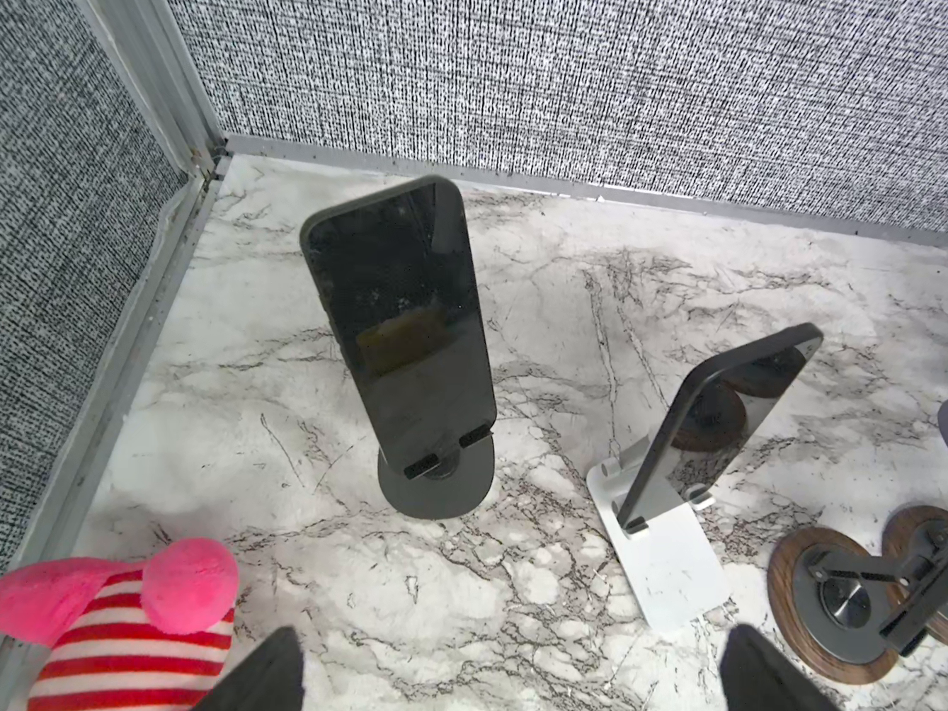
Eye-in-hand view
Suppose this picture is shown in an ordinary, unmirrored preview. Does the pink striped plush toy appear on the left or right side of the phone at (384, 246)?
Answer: left
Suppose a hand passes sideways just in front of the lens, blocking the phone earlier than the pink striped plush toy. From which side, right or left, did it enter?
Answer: right
